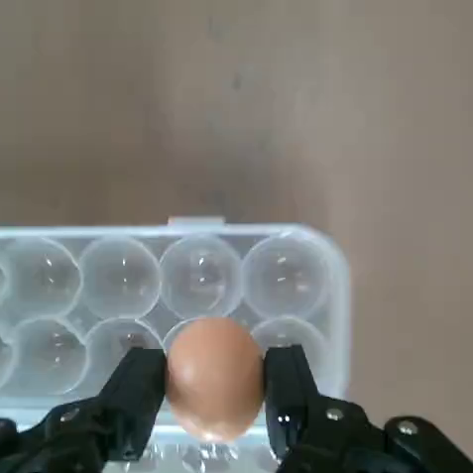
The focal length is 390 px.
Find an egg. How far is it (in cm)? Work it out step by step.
Pixel: (214, 392)
Opposite edges: (215, 317), (215, 441)
Apparent size = 441 - 317 = 124 px
Physical size ~ 3.9 cm
Distance from the camera = focal length * physical size / apparent size = 390 * 3.9 / 124 = 12.3 cm
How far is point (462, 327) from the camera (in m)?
0.235
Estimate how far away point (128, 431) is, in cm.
10.0
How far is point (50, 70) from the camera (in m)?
0.234
